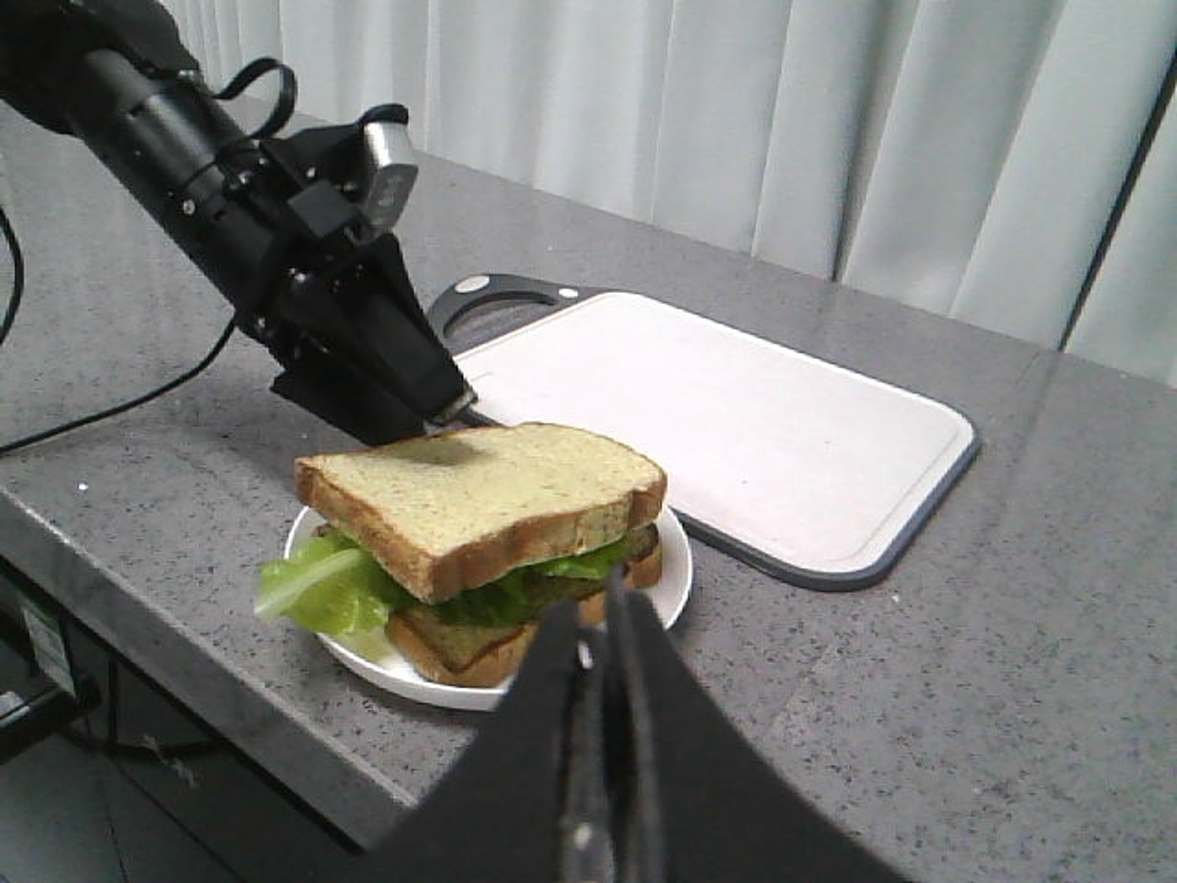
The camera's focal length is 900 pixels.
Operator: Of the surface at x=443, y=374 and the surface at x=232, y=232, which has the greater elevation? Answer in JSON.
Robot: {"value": "surface at x=232, y=232"}
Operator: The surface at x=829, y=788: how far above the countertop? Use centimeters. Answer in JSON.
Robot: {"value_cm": 0.0}
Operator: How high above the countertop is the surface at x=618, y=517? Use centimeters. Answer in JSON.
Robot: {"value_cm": 6.4}
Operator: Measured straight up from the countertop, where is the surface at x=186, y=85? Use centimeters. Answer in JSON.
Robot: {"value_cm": 19.3}
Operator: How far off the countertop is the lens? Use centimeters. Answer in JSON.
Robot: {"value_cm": 28.3}
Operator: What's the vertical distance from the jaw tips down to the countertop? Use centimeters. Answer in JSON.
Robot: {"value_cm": 19.7}
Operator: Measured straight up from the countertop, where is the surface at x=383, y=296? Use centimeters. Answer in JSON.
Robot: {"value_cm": 12.3}
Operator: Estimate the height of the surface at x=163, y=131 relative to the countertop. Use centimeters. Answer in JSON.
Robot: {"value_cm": 17.8}
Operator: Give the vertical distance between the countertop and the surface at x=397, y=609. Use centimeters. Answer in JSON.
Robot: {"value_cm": 2.6}
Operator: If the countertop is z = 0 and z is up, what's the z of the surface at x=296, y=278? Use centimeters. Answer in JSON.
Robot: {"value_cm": 13.2}
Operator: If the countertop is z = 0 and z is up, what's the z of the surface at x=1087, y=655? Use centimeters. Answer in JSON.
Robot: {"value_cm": 0.0}
